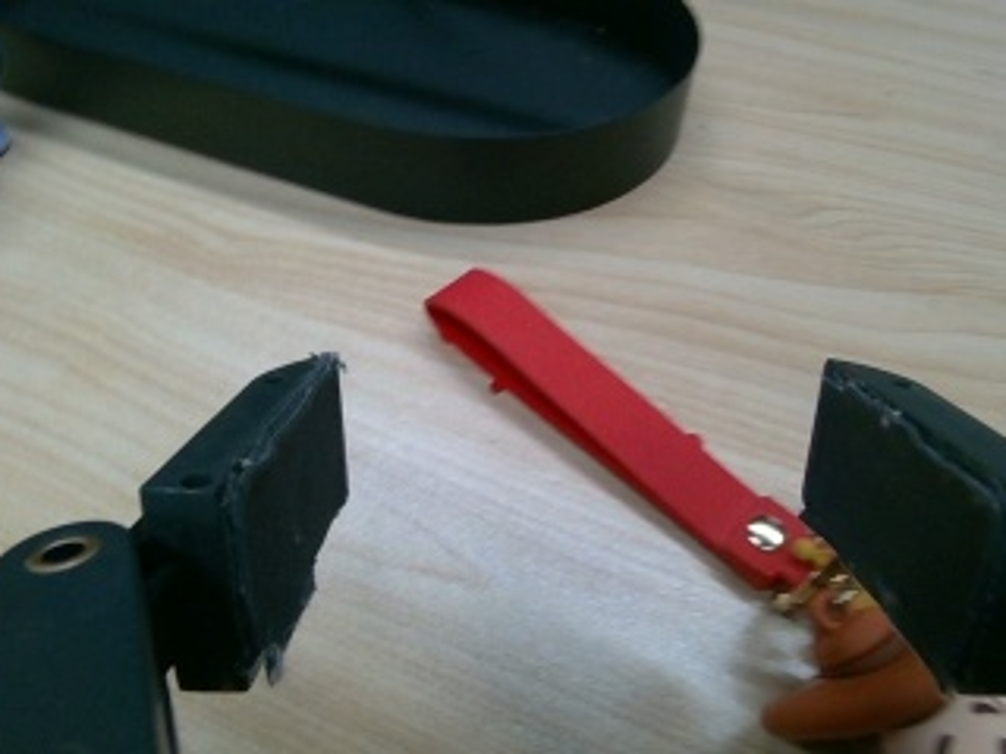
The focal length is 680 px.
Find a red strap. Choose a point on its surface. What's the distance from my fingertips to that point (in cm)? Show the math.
Where the fingertips would meet: at (574, 429), depth ≈ 11.2 cm
Red strap: at (595, 409), depth ≈ 15.6 cm
Ahead = object depth - fingertip depth = 15.6 - 11.2 = 4.4 cm
Right of the fingertips ≈ 0.8 cm
Down from the fingertips ≈ -0.1 cm
Distance = √(ahead² + right² + down²) = √(4.4² + 0.8² + (-0.1)²) = 4.5 cm
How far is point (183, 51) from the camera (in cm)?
26.3
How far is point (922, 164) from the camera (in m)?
0.24
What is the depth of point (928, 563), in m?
0.08
